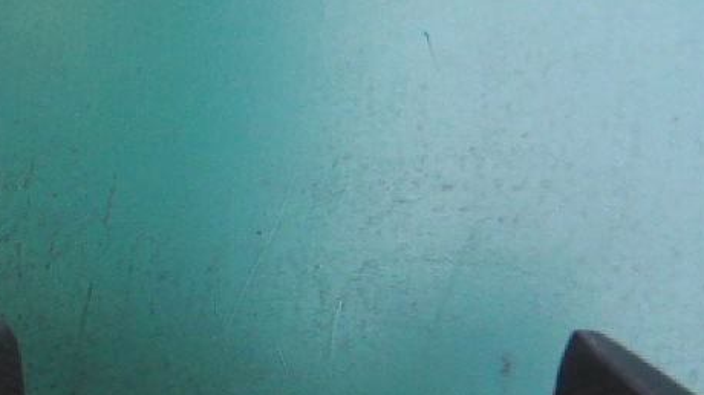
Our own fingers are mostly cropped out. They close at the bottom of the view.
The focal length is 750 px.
Question: Is the gripper going to be short of the smooth teal-green cover near (291,140) even after moving 10 cm in the direction it points? Write 1 for yes and 0 for no.
Answer: 1

